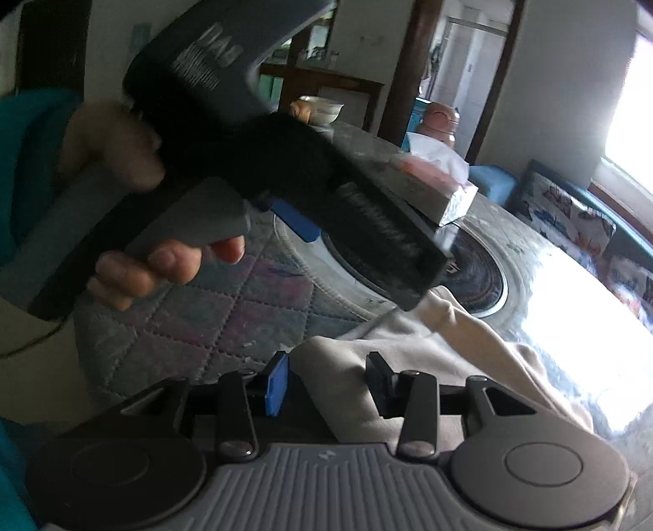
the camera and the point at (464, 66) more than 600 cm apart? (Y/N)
N
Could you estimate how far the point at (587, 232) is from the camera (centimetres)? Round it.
124 cm
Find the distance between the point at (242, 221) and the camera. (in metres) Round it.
0.13 m
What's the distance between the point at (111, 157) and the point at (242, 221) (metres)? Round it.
0.07 m
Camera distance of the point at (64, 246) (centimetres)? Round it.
9 cm
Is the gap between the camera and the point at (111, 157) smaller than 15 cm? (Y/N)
Y
